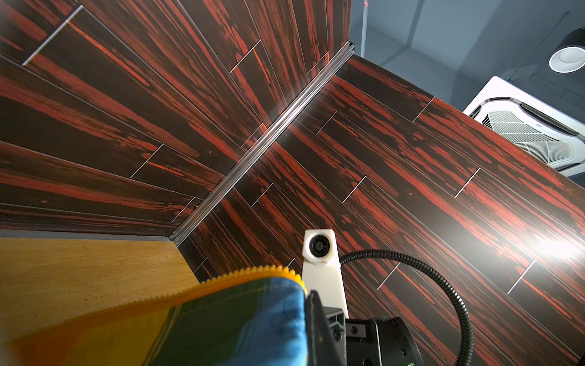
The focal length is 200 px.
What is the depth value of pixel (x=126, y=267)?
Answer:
Approximately 19.3in.
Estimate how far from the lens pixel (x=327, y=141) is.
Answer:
About 28.8in.
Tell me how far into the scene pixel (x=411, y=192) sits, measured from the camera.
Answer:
I'd estimate 24.7in.
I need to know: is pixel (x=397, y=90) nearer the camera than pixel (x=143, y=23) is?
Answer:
no
